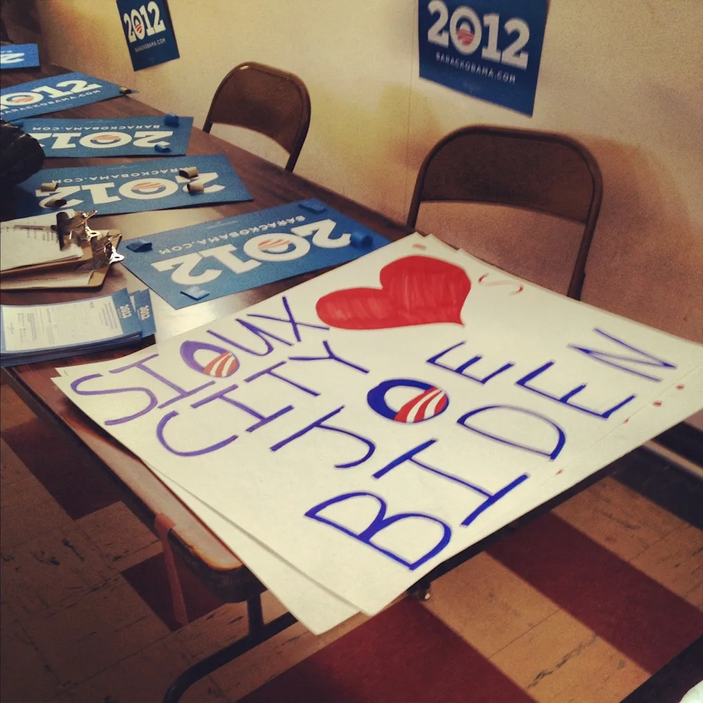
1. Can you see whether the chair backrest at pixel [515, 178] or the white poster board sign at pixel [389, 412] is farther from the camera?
Probably the chair backrest.
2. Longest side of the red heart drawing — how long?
Approximately 0.23 metres.
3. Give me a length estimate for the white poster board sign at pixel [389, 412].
close to 0.75 metres
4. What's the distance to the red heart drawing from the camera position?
The red heart drawing sits about 1.63 metres away.
